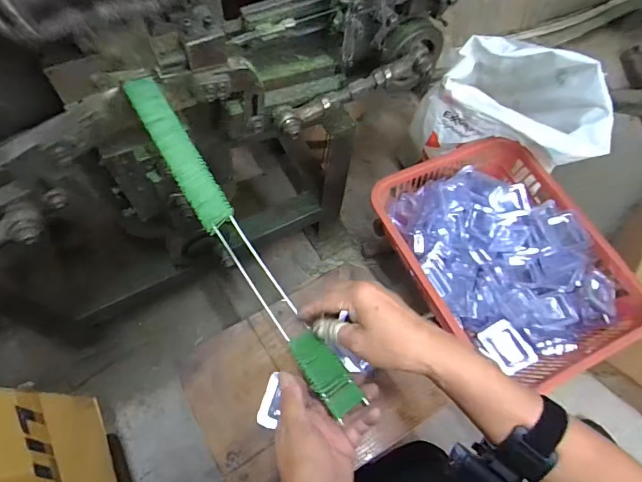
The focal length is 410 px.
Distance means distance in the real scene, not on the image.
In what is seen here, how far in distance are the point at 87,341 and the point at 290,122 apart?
78.1cm

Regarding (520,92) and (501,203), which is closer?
(501,203)

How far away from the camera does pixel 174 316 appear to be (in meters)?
1.060

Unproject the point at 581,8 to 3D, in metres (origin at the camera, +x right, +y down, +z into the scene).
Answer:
(1.082, -0.965, 1.718)

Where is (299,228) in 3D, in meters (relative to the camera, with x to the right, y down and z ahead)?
(-0.062, -0.036, 1.191)

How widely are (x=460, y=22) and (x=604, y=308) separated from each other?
3.895 feet

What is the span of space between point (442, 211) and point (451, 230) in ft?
0.195

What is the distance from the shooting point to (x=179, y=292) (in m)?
1.054

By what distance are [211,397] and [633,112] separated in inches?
71.76

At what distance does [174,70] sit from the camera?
51.7cm

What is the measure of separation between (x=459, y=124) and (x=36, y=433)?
3.033 feet

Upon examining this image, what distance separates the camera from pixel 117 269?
1152 mm

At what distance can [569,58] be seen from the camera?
2.903ft

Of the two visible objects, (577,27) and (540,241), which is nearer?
(540,241)

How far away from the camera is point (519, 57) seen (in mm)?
905

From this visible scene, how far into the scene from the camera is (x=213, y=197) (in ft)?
1.518

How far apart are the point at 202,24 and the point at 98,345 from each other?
850 mm

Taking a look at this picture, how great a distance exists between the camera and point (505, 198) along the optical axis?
0.898 metres

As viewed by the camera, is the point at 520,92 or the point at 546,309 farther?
the point at 520,92

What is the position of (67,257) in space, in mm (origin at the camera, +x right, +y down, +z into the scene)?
(-660, 42, 1073)

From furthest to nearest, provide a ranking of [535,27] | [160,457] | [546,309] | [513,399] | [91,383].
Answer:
1. [535,27]
2. [91,383]
3. [160,457]
4. [546,309]
5. [513,399]

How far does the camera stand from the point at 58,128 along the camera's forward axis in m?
0.486

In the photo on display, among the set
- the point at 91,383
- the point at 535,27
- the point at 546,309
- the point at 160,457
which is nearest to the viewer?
the point at 546,309
